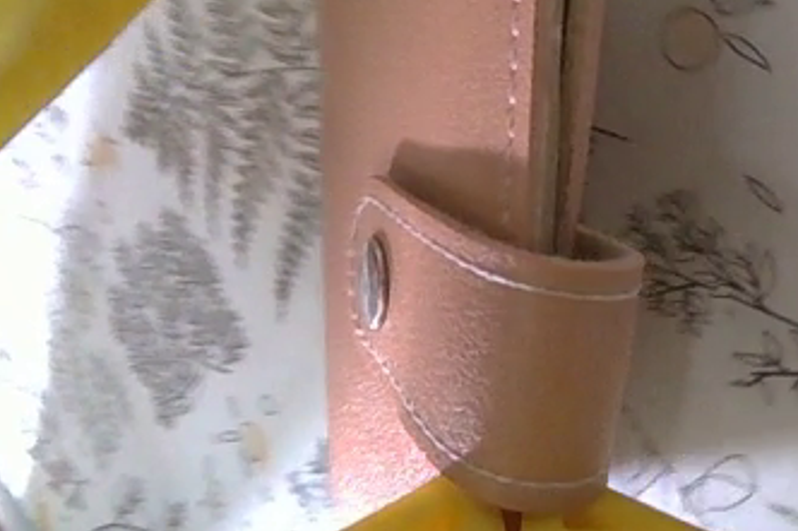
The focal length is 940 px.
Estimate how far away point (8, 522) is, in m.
0.360
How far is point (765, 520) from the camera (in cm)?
11.5
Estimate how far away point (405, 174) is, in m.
0.107
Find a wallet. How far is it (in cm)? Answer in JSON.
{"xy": [479, 308], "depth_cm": 8.0}
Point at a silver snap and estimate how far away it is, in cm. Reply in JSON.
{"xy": [373, 284], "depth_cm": 10.1}
